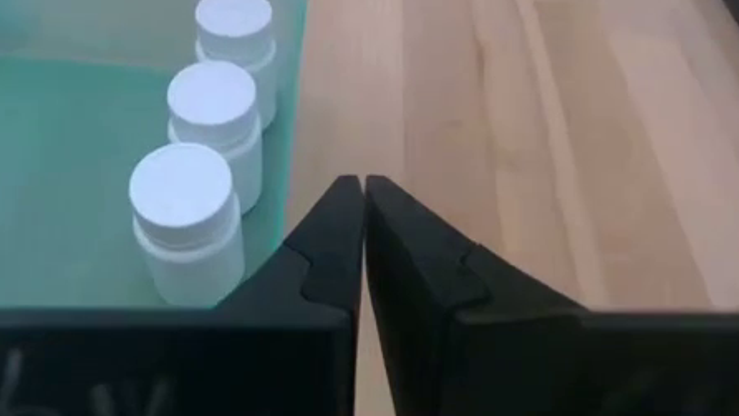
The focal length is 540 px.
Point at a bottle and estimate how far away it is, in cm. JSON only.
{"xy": [216, 120], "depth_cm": 20.9}
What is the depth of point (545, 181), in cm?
28.4
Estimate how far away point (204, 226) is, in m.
0.182
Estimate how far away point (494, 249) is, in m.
0.256
